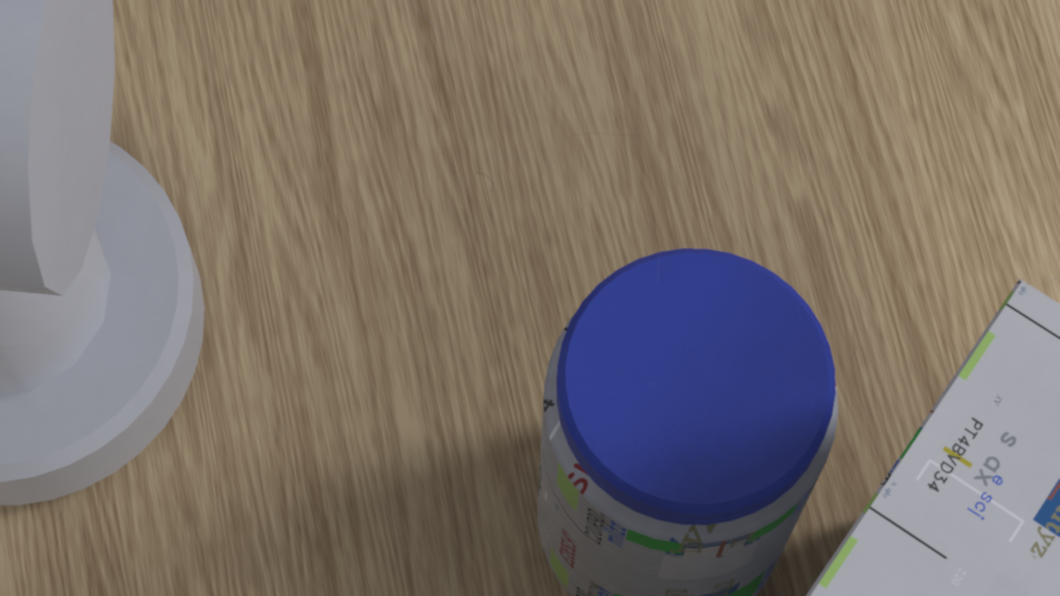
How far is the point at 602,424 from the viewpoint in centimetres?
57.5

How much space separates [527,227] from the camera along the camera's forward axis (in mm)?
746

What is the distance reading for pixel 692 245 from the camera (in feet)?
2.442

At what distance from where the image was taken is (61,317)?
66.2 centimetres

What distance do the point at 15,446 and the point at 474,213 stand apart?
163 mm

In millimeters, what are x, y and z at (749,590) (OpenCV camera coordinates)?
(63, 84, 673)

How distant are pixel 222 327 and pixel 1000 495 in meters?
0.308

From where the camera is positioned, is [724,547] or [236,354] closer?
[724,547]

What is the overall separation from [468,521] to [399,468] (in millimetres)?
27

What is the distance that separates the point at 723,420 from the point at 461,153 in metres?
0.207

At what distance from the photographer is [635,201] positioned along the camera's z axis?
2.458 feet

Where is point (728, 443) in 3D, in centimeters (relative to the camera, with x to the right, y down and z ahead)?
(4.9, 3.6, 57.3)

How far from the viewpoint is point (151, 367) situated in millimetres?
692

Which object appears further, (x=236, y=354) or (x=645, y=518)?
(x=236, y=354)

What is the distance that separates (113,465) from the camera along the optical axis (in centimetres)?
70.8

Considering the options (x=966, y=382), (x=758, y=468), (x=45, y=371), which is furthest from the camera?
(x=45, y=371)

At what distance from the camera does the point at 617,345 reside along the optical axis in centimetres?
58.1

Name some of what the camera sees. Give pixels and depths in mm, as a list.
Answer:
- jar (682,428): 574 mm
